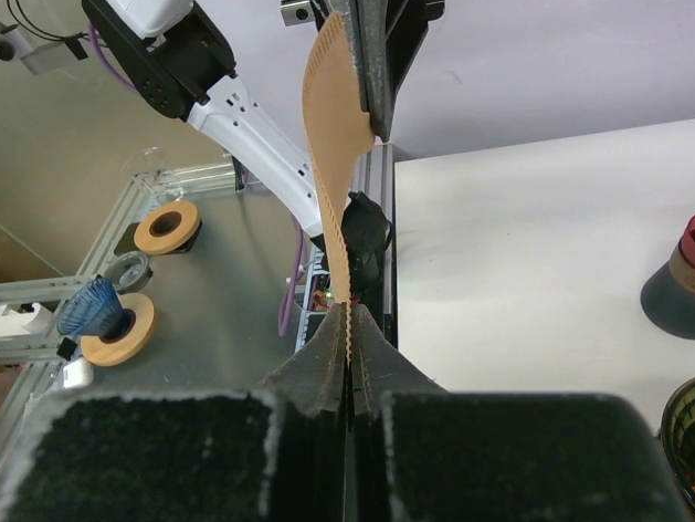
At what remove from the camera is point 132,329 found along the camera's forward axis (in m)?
0.647

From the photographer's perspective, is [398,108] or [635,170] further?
[398,108]

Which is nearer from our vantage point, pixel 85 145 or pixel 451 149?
pixel 451 149

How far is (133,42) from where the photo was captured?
1.261 ft

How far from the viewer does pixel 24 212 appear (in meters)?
1.401

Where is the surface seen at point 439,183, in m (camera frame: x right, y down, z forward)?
(0.153, -0.130, 0.722)

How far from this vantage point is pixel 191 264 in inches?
29.02

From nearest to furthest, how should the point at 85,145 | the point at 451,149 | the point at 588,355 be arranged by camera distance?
1. the point at 588,355
2. the point at 451,149
3. the point at 85,145

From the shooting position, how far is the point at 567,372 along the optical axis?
481 millimetres

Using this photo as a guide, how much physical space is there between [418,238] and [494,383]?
0.248 meters

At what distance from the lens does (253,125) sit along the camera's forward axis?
466 millimetres

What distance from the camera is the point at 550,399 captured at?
3.3 centimetres

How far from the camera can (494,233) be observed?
0.628 meters

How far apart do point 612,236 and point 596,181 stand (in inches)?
4.24

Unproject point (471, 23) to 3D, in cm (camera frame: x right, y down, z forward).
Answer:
(18.4, -35.3, 63.6)

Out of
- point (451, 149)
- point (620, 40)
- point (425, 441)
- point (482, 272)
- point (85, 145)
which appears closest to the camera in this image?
point (425, 441)

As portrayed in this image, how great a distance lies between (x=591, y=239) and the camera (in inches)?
22.88

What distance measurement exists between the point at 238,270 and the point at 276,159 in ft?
0.907

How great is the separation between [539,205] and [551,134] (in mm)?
202

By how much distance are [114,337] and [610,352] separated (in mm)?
668

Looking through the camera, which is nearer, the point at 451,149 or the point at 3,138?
the point at 451,149

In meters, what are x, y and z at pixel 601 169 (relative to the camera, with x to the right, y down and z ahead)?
(0.390, -0.140, 0.652)

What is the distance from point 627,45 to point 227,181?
0.714 meters
